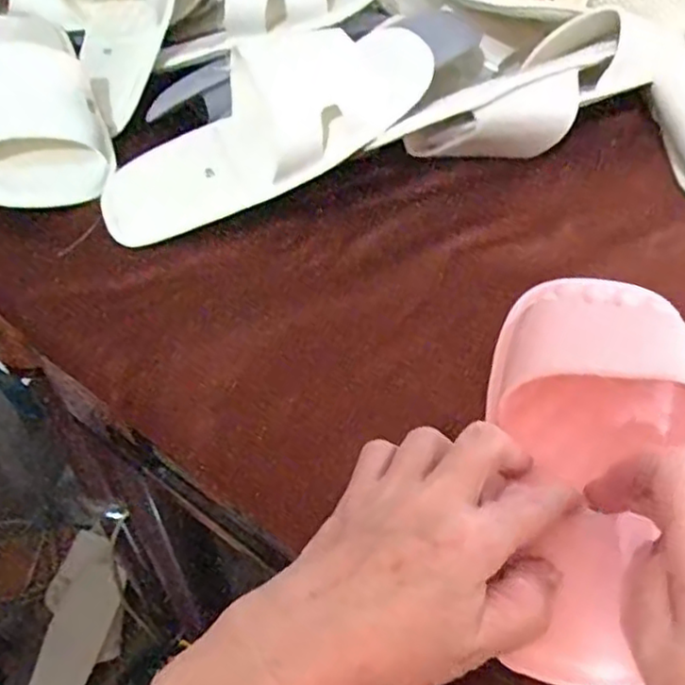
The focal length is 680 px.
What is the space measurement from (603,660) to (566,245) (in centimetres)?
30.0

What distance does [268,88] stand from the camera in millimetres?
484

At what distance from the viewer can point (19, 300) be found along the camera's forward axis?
557 mm

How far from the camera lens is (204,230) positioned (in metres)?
0.505

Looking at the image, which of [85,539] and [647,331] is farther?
[85,539]

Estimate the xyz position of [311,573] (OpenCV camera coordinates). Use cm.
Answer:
(-1.1, 8.6, 25.7)

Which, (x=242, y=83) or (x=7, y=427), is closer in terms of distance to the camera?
(x=242, y=83)

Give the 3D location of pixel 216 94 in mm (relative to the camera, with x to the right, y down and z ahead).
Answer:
(-109, -214, 592)

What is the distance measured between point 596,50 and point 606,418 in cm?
32.1

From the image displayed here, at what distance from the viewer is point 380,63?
0.512 m

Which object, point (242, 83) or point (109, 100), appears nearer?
point (242, 83)

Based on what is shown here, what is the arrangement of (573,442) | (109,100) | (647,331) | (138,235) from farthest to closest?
(109,100)
(138,235)
(647,331)
(573,442)

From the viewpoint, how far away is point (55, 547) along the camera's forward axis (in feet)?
3.823

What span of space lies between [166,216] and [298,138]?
0.366 feet

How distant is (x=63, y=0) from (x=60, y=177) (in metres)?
0.231

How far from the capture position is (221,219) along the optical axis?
505 millimetres

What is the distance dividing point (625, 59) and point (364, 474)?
42.6 centimetres

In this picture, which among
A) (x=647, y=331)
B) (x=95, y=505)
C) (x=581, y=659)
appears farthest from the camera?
(x=95, y=505)

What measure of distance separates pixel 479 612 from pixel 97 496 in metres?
0.637

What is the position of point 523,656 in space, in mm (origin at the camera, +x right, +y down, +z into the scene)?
(70, 121, 264)

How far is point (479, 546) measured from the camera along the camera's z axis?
25.5 centimetres

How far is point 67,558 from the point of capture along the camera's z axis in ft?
3.739

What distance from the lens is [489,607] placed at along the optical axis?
0.258 meters
